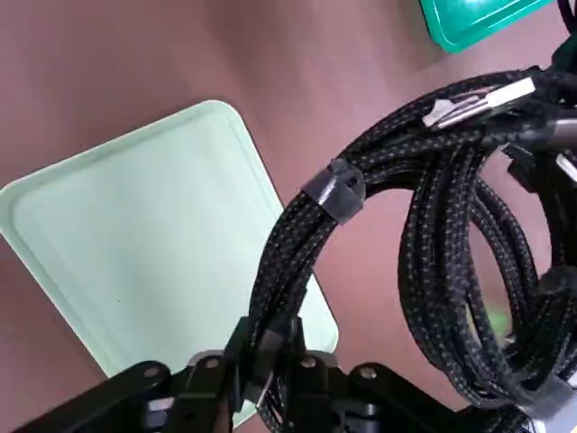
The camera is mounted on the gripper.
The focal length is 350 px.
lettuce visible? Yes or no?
No.

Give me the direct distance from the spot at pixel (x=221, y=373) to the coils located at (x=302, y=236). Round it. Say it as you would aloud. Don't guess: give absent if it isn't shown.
Five centimetres.

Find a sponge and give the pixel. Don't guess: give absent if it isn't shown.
absent

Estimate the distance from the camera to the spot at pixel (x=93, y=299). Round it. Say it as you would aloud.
Thirty-seven centimetres.

